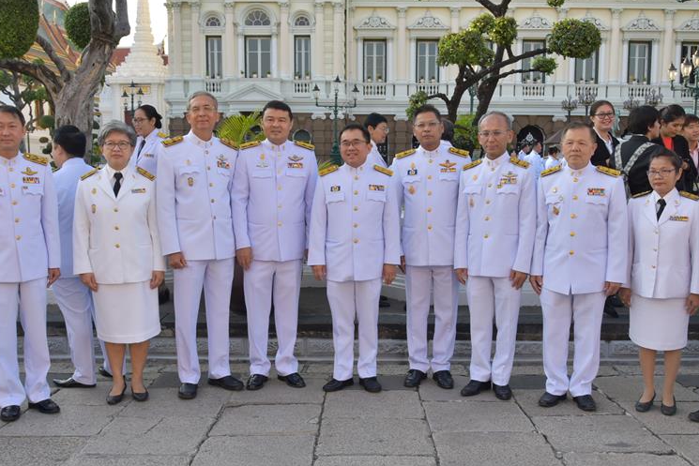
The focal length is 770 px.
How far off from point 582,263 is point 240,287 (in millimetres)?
3013

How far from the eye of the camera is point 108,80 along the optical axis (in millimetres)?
39529

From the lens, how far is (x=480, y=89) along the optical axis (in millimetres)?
12301

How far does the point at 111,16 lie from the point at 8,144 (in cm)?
560

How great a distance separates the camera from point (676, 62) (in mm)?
30692

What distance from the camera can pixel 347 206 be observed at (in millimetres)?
4792

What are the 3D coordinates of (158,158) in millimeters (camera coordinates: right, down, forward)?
(-1158, -447, 4718)

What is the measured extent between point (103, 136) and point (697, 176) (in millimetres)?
4040

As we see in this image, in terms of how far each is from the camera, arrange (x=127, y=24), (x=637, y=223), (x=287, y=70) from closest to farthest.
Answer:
(x=637, y=223), (x=127, y=24), (x=287, y=70)

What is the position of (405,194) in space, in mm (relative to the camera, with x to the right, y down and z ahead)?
(364, -247, 5005)

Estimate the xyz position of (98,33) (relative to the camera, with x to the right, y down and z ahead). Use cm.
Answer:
(-303, -240, 944)

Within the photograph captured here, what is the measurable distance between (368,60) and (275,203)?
2725cm

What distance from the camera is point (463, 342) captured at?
18.8ft

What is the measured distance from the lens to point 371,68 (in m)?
31.3

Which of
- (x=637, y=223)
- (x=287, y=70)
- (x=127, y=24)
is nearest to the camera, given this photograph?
(x=637, y=223)

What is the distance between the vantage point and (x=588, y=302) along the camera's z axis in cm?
444

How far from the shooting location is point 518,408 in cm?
443

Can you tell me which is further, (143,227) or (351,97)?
(351,97)

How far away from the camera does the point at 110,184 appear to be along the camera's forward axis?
4501 millimetres

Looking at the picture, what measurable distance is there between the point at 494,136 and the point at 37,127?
33593 millimetres

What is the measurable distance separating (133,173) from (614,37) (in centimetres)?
2925

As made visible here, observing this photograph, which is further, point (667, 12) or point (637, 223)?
point (667, 12)

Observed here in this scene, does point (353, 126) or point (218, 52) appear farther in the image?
point (218, 52)
